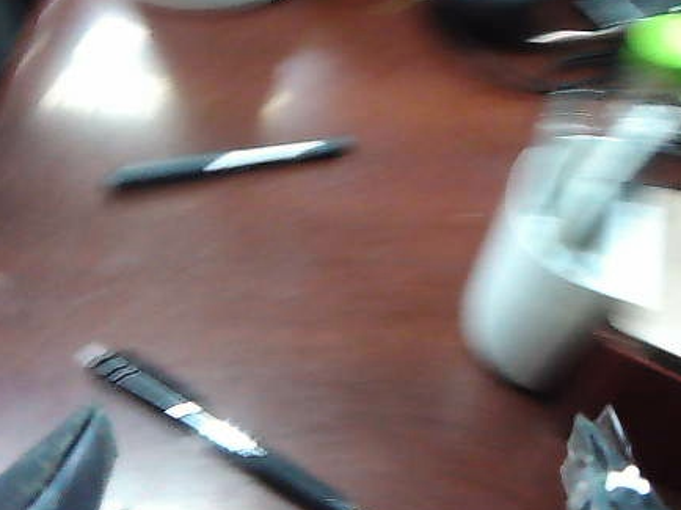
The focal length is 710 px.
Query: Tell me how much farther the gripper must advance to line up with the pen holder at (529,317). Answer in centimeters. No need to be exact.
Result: 17 centimeters from the fingertips.
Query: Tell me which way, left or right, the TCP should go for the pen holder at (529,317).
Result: Easy: right.
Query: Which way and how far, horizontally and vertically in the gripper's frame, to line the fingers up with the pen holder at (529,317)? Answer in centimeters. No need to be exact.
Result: It's 6 centimeters to the right and 14 centimeters down.
